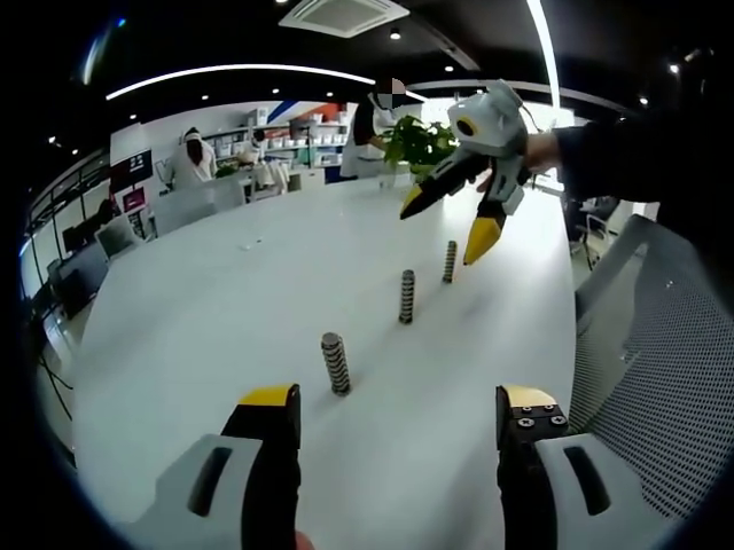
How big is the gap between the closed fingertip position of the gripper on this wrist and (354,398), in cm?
7.3

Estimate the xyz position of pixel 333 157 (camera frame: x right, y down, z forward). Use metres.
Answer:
(-0.996, -2.315, 4.020)

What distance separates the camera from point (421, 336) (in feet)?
0.784

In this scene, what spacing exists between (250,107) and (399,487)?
16.017ft

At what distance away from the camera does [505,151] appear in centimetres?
20.7

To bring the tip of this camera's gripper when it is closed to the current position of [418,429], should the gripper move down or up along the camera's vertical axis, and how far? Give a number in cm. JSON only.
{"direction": "down", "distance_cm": 4.8}

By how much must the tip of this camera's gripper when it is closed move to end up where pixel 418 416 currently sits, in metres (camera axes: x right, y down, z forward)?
(0.020, 0.042, 0.044)

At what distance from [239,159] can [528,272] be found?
3507mm

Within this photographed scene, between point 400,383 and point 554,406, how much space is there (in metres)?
0.133

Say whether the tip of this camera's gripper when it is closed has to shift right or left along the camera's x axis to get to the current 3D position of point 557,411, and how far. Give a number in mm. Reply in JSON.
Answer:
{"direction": "right", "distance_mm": 66}

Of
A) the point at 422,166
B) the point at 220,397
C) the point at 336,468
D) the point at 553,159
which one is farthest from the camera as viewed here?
the point at 422,166

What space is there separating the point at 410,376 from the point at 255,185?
103.14 inches

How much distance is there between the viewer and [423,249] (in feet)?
1.438

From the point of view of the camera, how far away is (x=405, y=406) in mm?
169

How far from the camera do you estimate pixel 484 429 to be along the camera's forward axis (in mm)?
145

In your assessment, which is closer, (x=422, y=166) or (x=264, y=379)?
(x=264, y=379)

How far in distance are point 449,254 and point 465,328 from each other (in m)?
0.104

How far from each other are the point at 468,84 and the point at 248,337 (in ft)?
16.343

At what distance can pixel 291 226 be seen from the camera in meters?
0.576

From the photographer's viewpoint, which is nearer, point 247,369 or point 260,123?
point 247,369

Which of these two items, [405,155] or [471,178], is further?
[405,155]

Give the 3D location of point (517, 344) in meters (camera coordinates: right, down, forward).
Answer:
(0.139, 0.066, 0.223)

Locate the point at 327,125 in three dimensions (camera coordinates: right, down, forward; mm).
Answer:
(-1127, -2978, 3824)

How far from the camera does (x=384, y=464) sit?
0.125m

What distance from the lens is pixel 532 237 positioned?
0.538m

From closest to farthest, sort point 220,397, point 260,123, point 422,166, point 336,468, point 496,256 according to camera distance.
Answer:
point 336,468 → point 220,397 → point 496,256 → point 422,166 → point 260,123

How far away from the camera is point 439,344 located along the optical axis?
229mm
